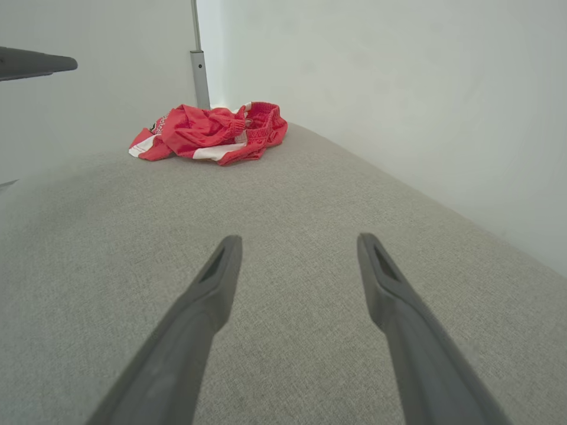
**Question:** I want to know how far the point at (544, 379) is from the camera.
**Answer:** The camera is 17.4 centimetres from the point at (544, 379).

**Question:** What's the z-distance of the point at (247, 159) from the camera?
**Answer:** Maybe 42.3 centimetres.

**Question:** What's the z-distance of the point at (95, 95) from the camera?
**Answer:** Roughly 91.2 centimetres.

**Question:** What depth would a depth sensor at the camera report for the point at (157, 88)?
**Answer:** Roughly 100.0 centimetres.

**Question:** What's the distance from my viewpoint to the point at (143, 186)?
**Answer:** The point at (143, 186) sits about 37.3 centimetres away.

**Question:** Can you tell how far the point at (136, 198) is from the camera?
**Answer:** Around 35.4 centimetres.

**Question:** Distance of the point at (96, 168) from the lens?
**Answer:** I'd estimate 42.5 centimetres.

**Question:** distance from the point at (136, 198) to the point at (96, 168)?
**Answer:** Around 12.1 centimetres.

